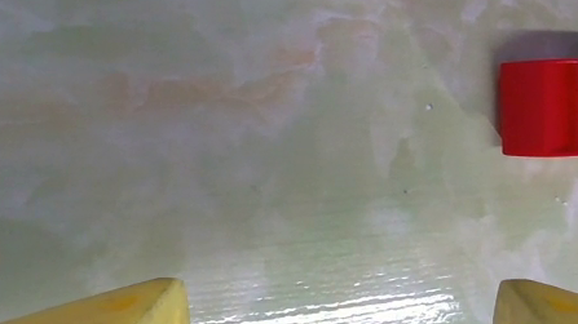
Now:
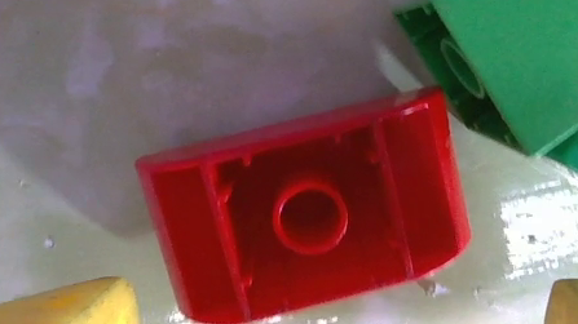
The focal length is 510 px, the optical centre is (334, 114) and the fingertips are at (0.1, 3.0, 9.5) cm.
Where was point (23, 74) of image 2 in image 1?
[441, 0]
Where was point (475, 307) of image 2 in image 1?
out of view
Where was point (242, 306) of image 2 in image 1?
out of view
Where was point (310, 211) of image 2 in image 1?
out of view
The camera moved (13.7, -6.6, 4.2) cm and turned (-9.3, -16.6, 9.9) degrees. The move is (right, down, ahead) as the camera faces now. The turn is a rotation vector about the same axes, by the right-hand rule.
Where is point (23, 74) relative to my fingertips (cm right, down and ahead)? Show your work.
In image 1: (441, 0)
Lens distortion: small
Corrected for the turn = (441, 0) rotated by (9.3, 16.6, -9.9) degrees = (588, -144)
Parallax in x = 588 - 23 = 565 px
Pixels from centre = 588 - 334 = 254 px
Depth = (focal length * move right - pixels from centre * move ahead) / parallax = (510 * 13.7 - 254 * 4.2) / 565 = (6987 - 1066.8) / 565 = 5920.2 / 565 = 10.5 cm
Right of the camera = (x - centre x) * depth / focal length = (23 - 334) * 10.5 / 510 = -6.4 cm
Down from the camera = (y - centre y) * depth / focal length = (74 - 114) * 10.5 / 510 = -0.8 cm
Offset = (right, down, depth) - fingertips = (-6.4, -0.8, 10.5) - (0.1, 3.0, 9.5) = (-6.5, -3.8, 1.0) cm
Would the fingertips close on that exact spot? no
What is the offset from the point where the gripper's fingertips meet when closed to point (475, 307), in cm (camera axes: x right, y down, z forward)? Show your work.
In image 1: out of view, so can't triangulate
Depth: about 11.9 cm
Right of the camera = (x - centre x) * depth / focal length = (475 - 334) * 11.9 / 510 = 3.3 cm
Down from the camera = (y - centre y) * depth / focal length = (307 - 114) * 11.9 / 510 = 4.5 cm
Offset = (right, down, depth) - fingertips = (3.3, 4.5, 11.9) - (0.1, 3.0, 9.5) = (3.2, 1.5, 2.4) cm
Would the fingertips close on that exact spot? no
